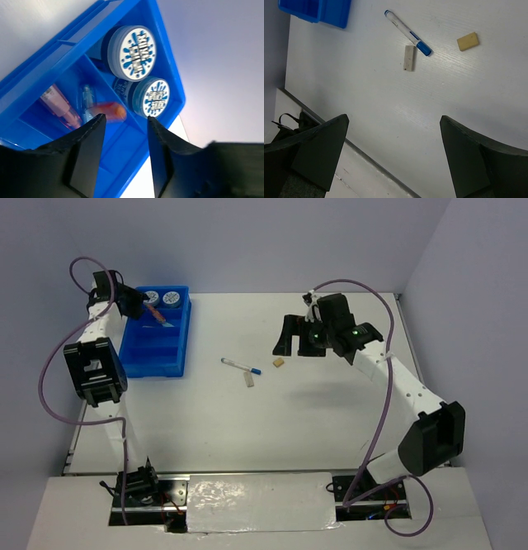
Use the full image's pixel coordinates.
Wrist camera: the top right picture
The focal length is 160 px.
Am I, at my fingertips, closer than 10 cm to the beige eraser at (468, 41)?
no
For alignment with the pen at (408, 32), would you move the gripper left or right?
right
How much lateral travel brings the tool tip in line with the grey eraser at (409, 58)? Answer in centimeters. Count right as positive.
2.5
Tell me the along-axis distance from the gripper's tips to the pen at (408, 32). Answer in centimeters.
24.5
Does the TCP fall short of the grey eraser at (409, 58) after 10 cm along its heading?
yes
